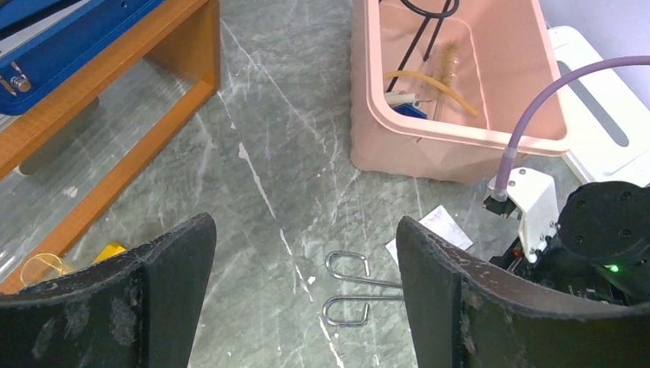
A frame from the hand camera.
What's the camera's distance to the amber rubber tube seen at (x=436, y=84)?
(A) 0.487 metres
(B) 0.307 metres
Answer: (A)
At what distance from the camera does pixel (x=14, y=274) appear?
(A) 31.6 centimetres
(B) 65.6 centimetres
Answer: (A)
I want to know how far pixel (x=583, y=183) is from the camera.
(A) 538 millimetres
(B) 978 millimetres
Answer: (A)
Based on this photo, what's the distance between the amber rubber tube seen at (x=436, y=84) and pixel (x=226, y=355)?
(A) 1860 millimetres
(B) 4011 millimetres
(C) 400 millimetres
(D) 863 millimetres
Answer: (C)
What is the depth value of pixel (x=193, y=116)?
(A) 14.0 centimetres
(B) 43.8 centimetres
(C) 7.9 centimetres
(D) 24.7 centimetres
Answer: (B)
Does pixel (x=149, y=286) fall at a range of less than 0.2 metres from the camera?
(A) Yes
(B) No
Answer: (A)
